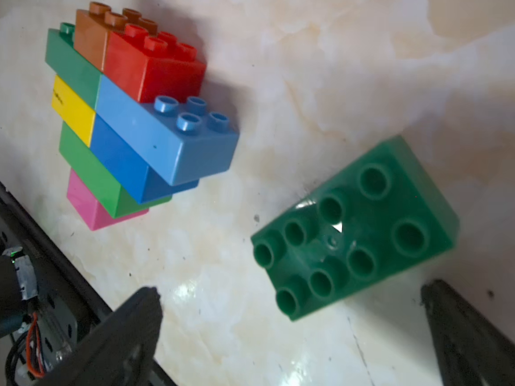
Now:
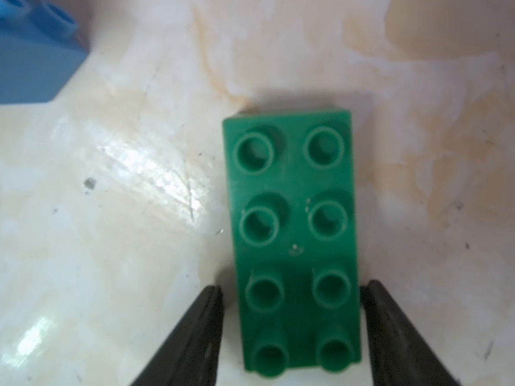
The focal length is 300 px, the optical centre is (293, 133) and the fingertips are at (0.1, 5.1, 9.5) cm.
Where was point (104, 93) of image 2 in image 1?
[251, 156]
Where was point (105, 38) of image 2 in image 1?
[245, 121]
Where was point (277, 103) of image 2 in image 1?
[357, 126]
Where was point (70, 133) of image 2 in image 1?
[240, 187]
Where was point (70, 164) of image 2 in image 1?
[245, 207]
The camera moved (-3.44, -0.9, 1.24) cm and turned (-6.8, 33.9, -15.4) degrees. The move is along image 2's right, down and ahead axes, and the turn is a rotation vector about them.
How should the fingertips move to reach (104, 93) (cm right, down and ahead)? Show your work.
In image 1: (251, 156)
Lens distortion: small
Without the rotation = (251, 156) rotated by (6.8, -33.9, 15.4) degrees = (25, 75)
Parallax in x = 25 - 104 = -79 px
Pixels from centre = 25 - 293 = -268 px
Depth = (focal length * move right - pixels from centre * move ahead) / parallax = (300 * (-3.44) - (-268) * 1.24) / (-79) = (-1032 - (-332.32)) / (-79) = -699.68 / (-79) = 8.9 cm
Right of the camera = (x - centre x) * depth / focal length = (104 - 293) * 8.9 / 300 = -5.6 cm
Down from the camera = (y - centre y) * depth / focal length = (93 - 133) * 8.9 / 300 = -1.2 cm
Offset = (right, down, depth) - fingertips = (-5.6, -1.2, 8.9) - (0.1, 5.1, 9.5) = (-5.7, -6.3, -0.6) cm
Between the fingers? no
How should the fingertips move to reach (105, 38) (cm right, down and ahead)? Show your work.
In image 1: (245, 121)
Lens distortion: small
Without the rotation = (245, 121) rotated by (6.8, -33.9, 15.4) degrees = (27, 27)
Parallax in x = 27 - 105 = -78 px
Pixels from centre = 27 - 293 = -266 px
Depth = (focal length * move right - pixels from centre * move ahead) / parallax = (300 * (-3.44) - (-266) * 1.24) / (-78) = (-1032 - (-329.84)) / (-78) = -702.16 / (-78) = 9.0 cm
Right of the camera = (x - centre x) * depth / focal length = (105 - 293) * 9.0 / 300 = -5.6 cm
Down from the camera = (y - centre y) * depth / focal length = (38 - 133) * 9.0 / 300 = -2.9 cm
Offset = (right, down, depth) - fingertips = (-5.6, -2.9, 9.0) - (0.1, 5.1, 9.5) = (-5.7, -8.0, -0.5) cm
Between the fingers? no
